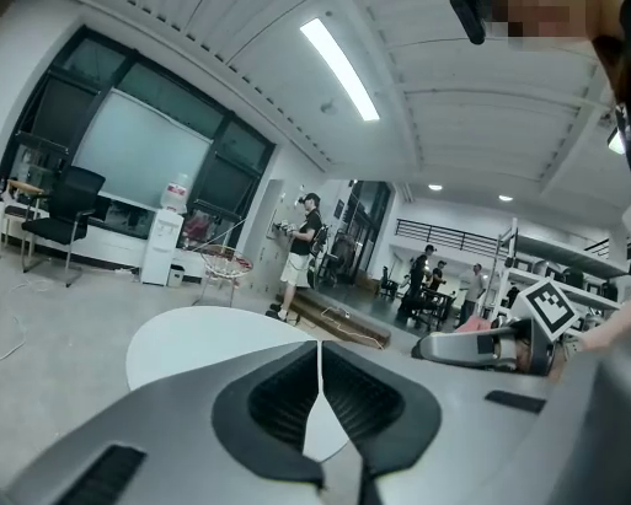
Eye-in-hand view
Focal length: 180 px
From this vantage point, how far off is the point at <456, 173> (m)? Number only.
=> 2.30
How far off is the point at <377, 257> from whoever took this picture (m)? Number only.
=> 4.82
How far back from the lens is the point at <204, 96> (m)? Number only.
=> 1.96
distance the point at <444, 184> and the point at <456, 173>
(Unit: m) Number only.
=> 0.26
Work out which of the point at <166, 219> and the point at <444, 184> is closer to the camera.
=> point at <166, 219>
